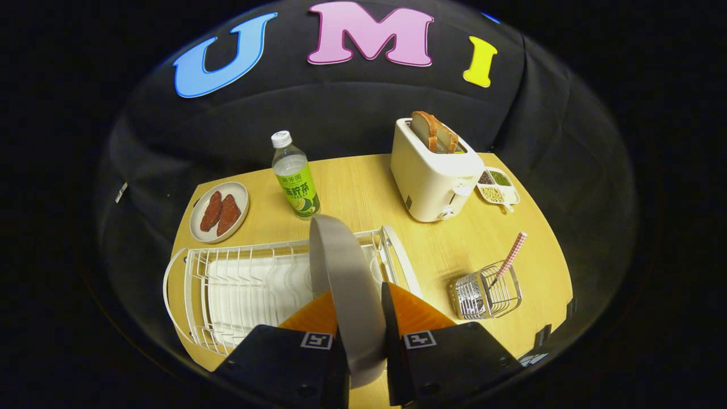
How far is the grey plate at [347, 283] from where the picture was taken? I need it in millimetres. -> The grey plate at [347, 283] sits about 100 mm away.
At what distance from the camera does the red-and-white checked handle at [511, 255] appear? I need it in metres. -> Its depth is about 0.206 m.
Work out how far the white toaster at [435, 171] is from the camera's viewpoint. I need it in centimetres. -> Looks like 26.6 cm.
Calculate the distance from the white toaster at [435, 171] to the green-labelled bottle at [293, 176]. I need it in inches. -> Looks like 8.7 in.
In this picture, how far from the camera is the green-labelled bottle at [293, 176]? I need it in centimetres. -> The camera is 27.6 cm from the green-labelled bottle at [293, 176].
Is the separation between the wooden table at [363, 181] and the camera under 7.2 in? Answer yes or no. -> no
